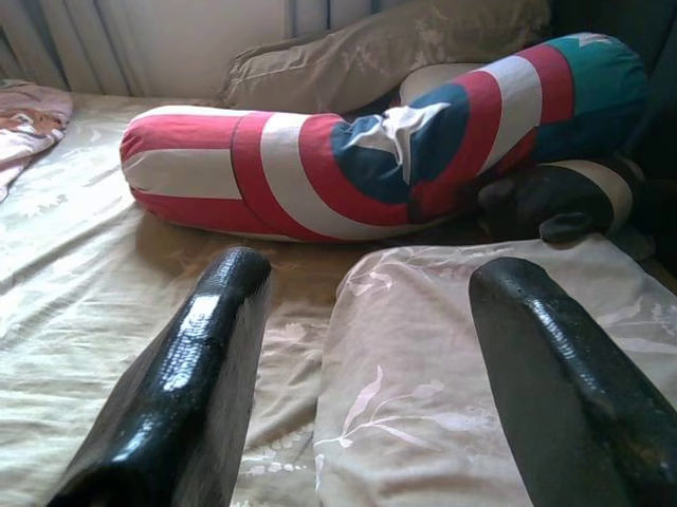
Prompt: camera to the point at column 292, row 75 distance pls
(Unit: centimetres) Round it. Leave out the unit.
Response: 113

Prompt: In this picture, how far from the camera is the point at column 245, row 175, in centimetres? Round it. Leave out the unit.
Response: 64

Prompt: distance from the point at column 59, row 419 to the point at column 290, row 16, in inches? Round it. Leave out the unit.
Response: 45

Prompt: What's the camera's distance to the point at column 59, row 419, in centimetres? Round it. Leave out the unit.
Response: 46

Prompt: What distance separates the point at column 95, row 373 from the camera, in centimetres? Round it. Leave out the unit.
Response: 51

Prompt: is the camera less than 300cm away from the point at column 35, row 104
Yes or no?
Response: yes

